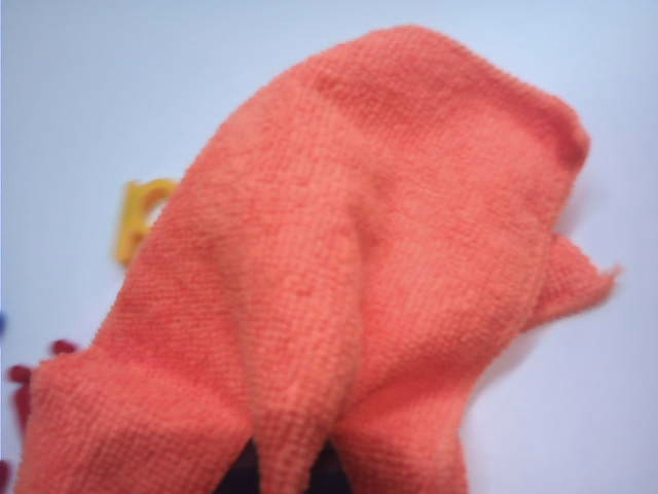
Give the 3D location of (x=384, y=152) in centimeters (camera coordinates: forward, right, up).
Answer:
(11.8, 1.2, 2.4)

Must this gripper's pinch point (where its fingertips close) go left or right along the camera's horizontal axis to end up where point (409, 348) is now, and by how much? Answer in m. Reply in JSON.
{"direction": "right", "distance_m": 0.025}

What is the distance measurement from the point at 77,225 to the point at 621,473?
176 millimetres

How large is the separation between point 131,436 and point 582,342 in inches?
4.29

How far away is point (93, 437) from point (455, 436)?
0.073 m

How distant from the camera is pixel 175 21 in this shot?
0.207 metres

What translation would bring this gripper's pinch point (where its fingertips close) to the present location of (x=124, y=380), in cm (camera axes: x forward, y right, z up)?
(0.1, -3.4, 1.1)

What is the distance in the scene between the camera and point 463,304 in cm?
10.8

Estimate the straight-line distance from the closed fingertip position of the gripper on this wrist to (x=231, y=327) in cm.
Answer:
2.5

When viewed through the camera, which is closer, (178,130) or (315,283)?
(315,283)

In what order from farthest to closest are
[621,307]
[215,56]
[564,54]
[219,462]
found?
[215,56] → [564,54] → [621,307] → [219,462]

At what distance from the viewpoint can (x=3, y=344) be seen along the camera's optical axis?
146 mm

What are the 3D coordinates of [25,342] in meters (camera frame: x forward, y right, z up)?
(0.145, -0.097, -0.029)

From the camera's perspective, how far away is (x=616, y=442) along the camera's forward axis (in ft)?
0.366

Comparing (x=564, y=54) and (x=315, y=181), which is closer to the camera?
(x=315, y=181)

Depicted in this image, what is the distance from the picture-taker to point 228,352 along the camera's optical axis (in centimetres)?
9.8

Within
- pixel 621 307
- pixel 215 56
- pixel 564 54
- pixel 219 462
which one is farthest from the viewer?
pixel 215 56

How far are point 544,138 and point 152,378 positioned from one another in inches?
4.59

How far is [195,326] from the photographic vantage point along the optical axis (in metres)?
0.101

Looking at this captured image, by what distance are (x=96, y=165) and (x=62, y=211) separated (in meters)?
0.021

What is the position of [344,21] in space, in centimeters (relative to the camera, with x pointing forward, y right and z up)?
(19.2, 0.3, 9.3)

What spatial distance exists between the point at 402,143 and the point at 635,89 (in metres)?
0.095

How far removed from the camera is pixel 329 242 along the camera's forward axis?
9.9cm

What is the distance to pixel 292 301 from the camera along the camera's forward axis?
0.092 m

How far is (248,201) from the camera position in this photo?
0.331ft

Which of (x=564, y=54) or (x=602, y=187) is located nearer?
(x=602, y=187)
